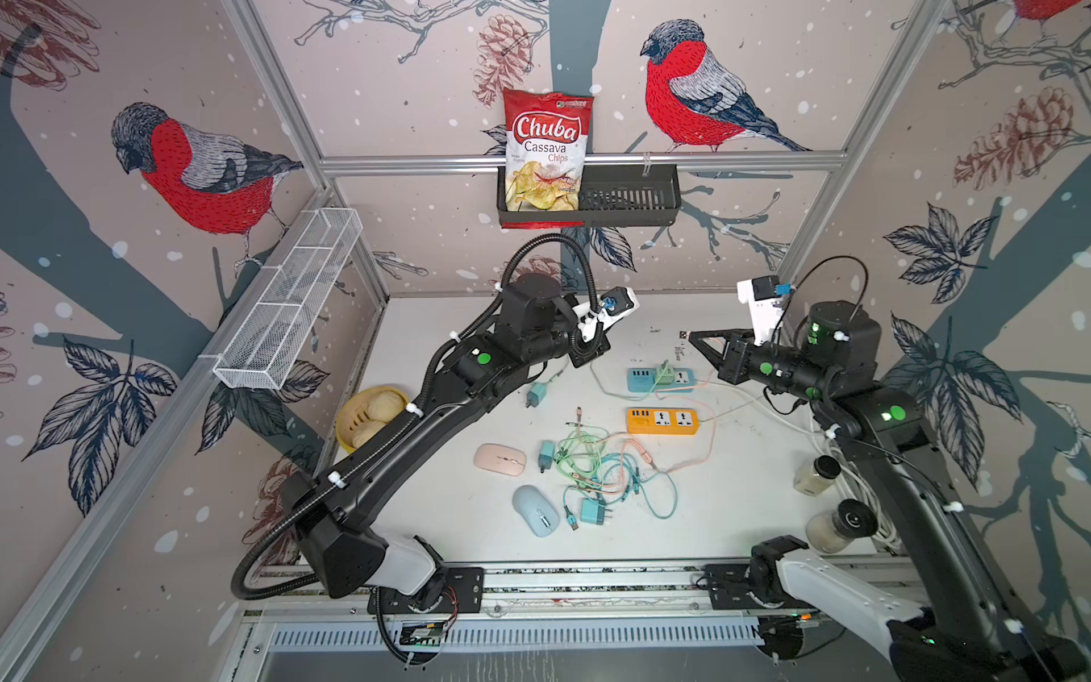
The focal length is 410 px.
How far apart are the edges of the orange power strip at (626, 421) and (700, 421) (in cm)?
16.8
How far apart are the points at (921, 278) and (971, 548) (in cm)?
55.6
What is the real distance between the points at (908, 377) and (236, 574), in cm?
105.9
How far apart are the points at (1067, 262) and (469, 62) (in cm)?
99.2
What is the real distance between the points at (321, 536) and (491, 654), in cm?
47.4
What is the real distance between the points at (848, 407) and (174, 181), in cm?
96.0
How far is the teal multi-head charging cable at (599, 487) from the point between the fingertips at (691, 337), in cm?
40.1
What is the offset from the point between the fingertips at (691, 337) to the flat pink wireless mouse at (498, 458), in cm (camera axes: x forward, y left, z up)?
24.2, 33.4, -26.5
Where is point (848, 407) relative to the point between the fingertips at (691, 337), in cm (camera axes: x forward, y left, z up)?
-19.5, -10.6, -7.2
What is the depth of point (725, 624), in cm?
71.5
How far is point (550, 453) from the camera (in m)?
0.89
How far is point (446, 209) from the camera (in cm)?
106.7
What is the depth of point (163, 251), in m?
0.61
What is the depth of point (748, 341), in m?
0.53
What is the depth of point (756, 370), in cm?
54.8
